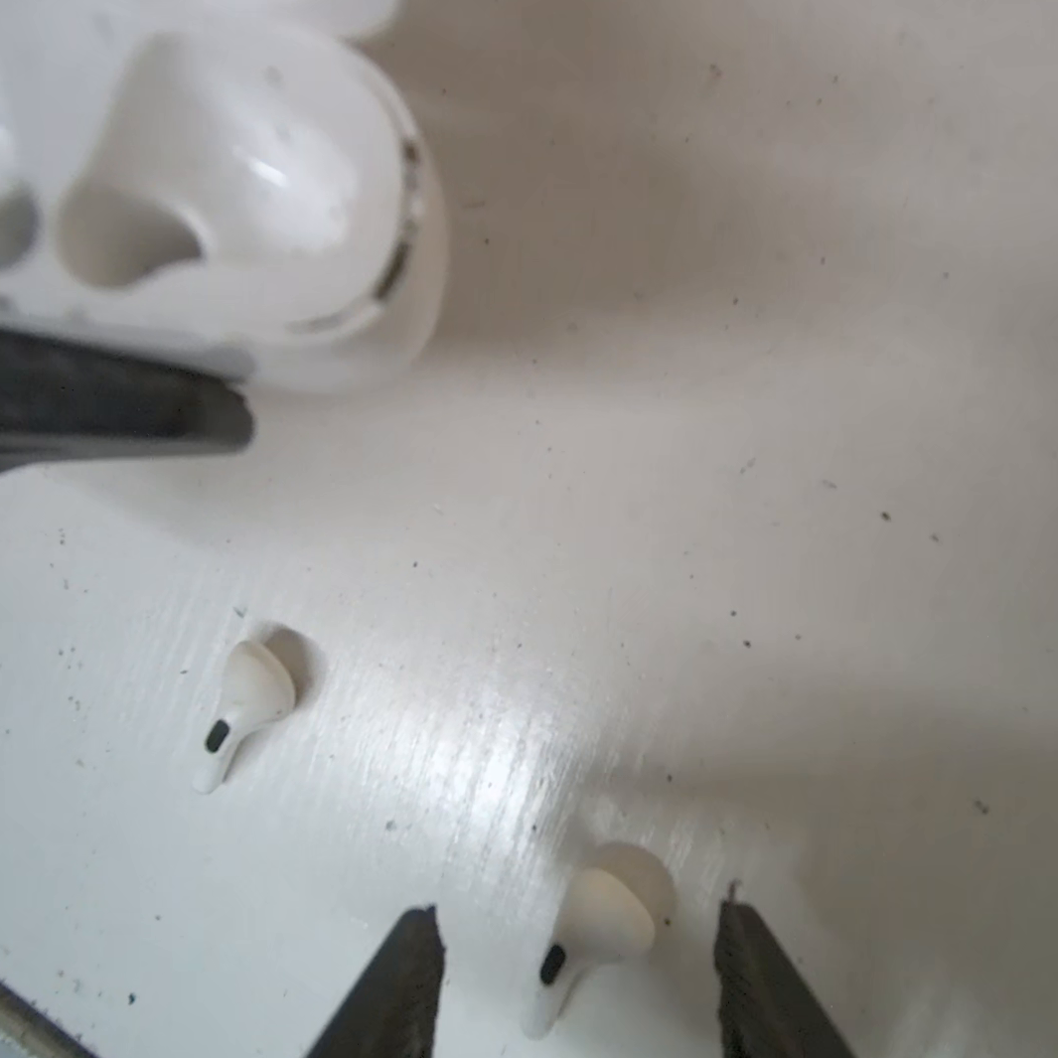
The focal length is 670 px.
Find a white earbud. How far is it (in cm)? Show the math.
Location: (616, 907)
Endpoints: (542, 1036), (646, 851)
Size in the image = √((646 − 542)² + (1036 − 851)²) = 212 px
Physical size ≈ 3.8 cm
Distance from the camera = focal length × physical size ÷ size in the image = 670 × 3.8 ÷ 212 = 12.0 cm
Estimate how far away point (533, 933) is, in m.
0.125
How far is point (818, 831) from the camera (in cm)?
11.3
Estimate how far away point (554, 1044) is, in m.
0.123
